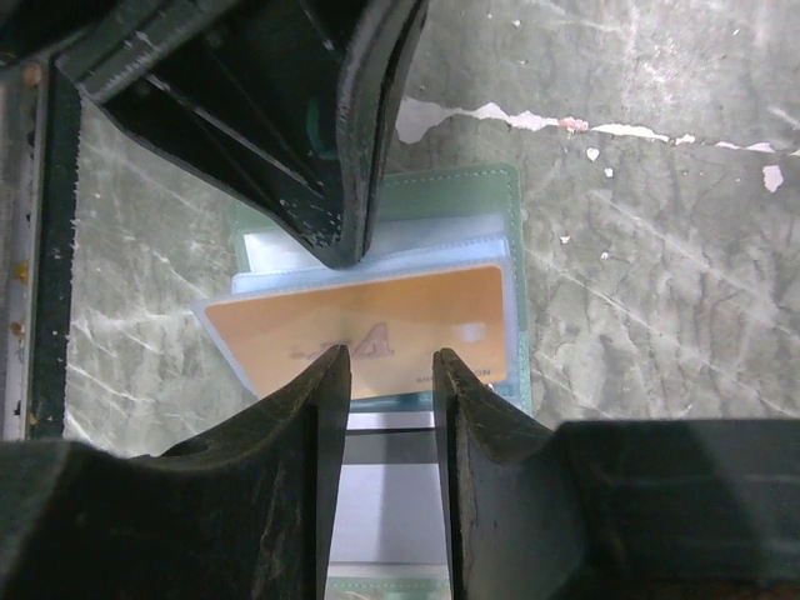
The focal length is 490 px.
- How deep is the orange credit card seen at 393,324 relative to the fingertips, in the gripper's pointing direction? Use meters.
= 0.011
